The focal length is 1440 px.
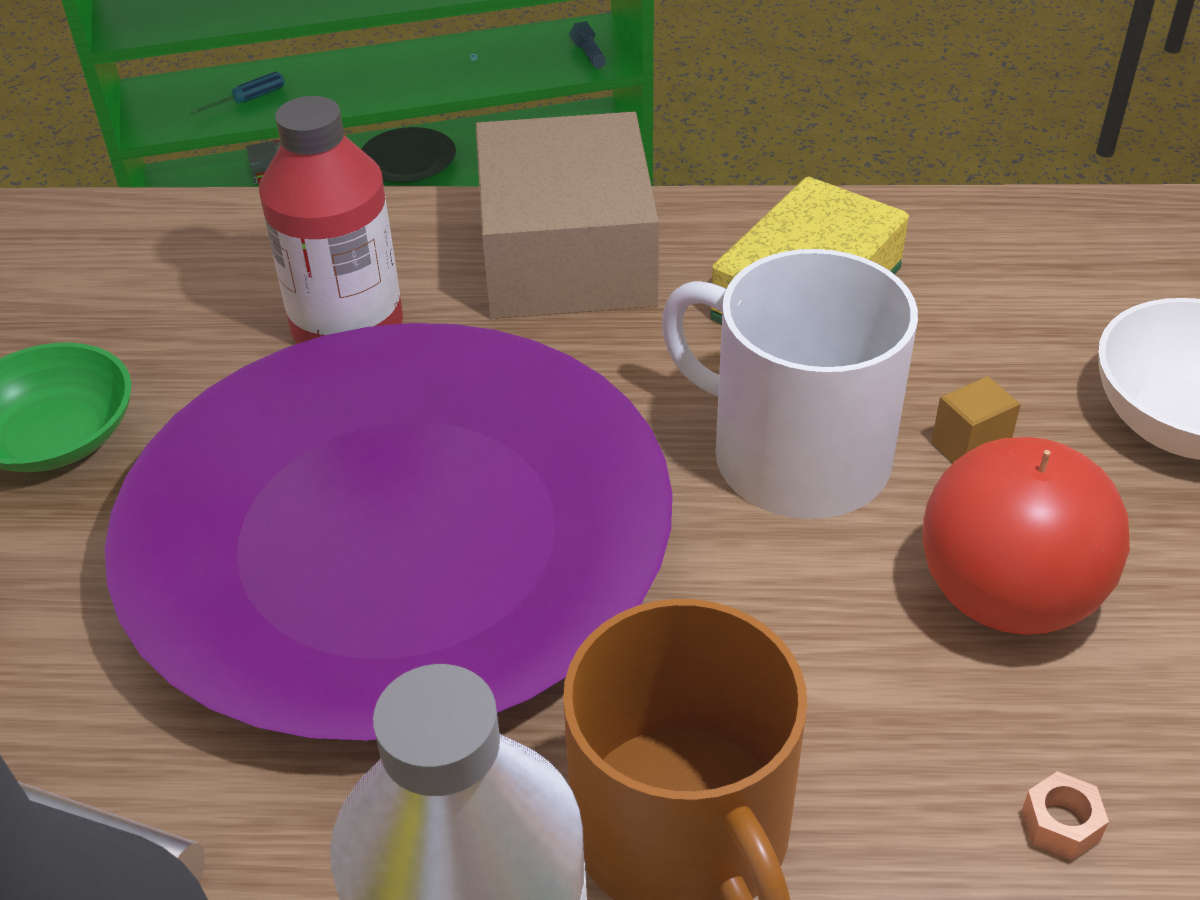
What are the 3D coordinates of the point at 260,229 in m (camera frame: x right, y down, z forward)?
(-0.193, -0.126, 0.820)

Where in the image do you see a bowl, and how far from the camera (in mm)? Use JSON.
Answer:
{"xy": [58, 404], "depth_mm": 713}

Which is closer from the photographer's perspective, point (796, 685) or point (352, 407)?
point (796, 685)

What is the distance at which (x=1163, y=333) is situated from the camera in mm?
707

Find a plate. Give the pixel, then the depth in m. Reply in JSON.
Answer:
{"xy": [385, 524], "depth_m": 0.651}

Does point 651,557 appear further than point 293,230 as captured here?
No

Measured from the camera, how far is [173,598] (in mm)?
609

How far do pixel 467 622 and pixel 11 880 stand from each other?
1.145 feet

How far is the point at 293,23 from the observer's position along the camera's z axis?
71.65 inches

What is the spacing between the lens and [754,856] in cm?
45.6

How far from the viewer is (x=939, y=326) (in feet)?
2.45

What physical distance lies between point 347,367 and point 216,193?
0.666ft

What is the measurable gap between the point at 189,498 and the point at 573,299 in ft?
0.73

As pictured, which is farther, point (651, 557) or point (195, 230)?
point (195, 230)

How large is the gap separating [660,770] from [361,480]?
0.683 feet

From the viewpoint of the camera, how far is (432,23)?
2.69m

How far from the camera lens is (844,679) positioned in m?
0.59

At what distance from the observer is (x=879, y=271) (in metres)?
0.64

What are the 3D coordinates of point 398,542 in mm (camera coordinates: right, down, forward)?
(-90, 41, 643)
